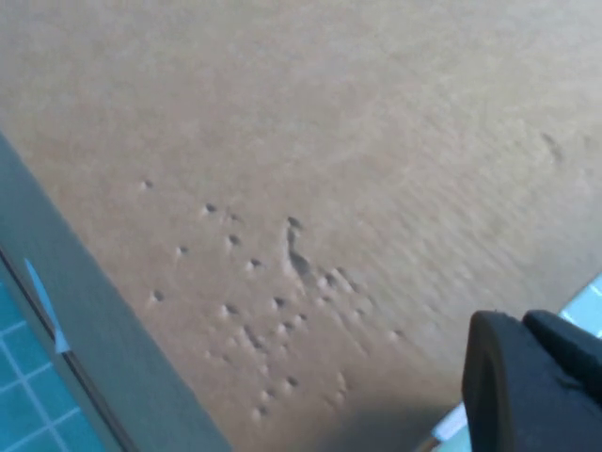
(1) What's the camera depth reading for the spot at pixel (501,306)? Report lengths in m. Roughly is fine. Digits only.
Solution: 0.13
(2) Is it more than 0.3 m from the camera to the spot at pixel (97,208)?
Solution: no
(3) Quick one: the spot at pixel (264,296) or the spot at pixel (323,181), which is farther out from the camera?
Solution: spot at pixel (323,181)
